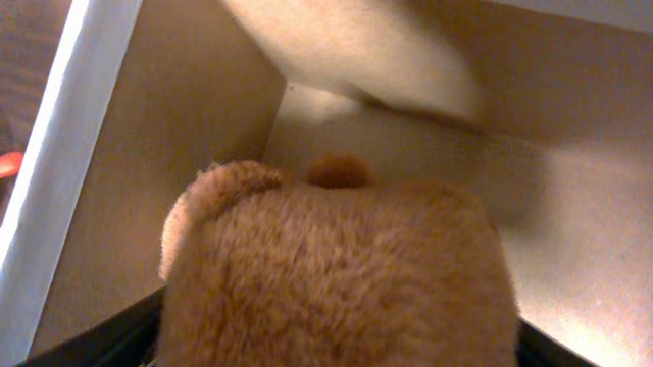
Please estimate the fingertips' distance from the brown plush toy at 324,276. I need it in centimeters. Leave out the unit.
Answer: 4.1
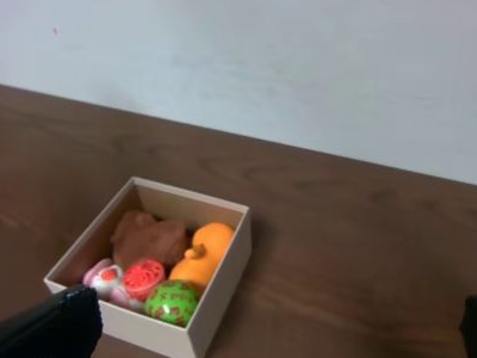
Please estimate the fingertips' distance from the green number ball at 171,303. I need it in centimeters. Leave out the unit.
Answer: 37.2
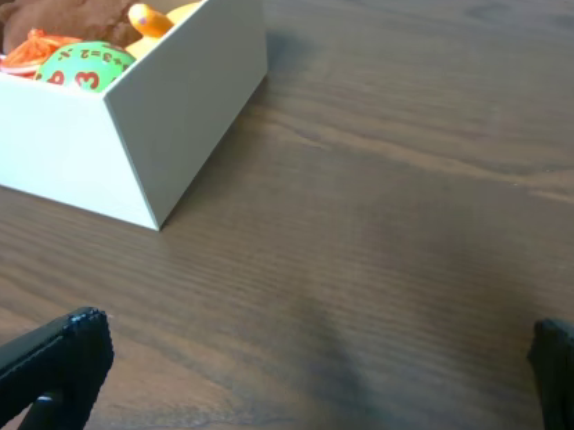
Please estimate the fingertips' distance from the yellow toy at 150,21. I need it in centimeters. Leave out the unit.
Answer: 25.8
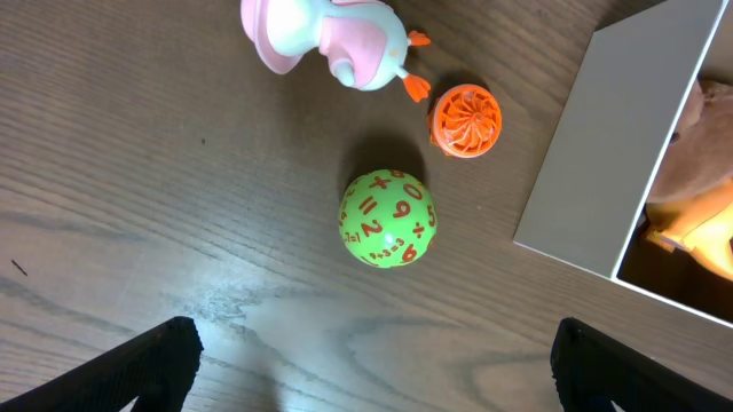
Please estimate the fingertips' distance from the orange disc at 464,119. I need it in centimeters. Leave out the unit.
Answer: 20.4
